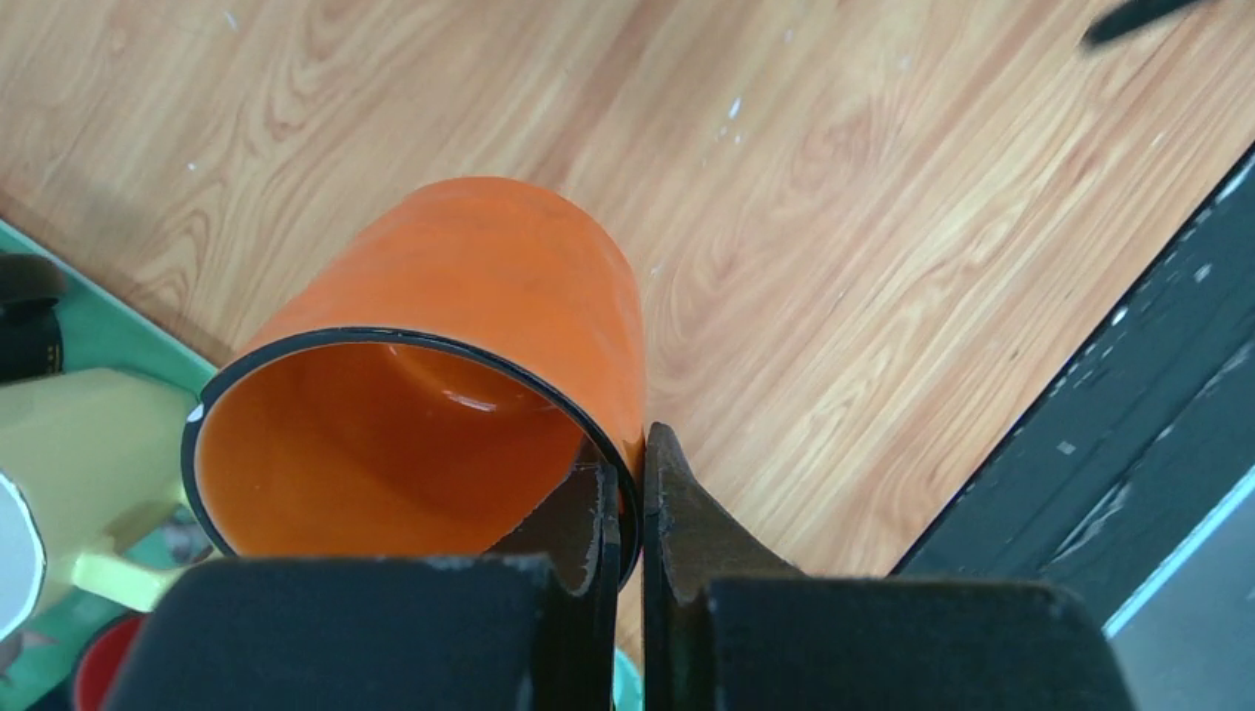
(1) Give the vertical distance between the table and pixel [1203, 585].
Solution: 0 millimetres
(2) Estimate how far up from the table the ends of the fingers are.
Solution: 160 millimetres
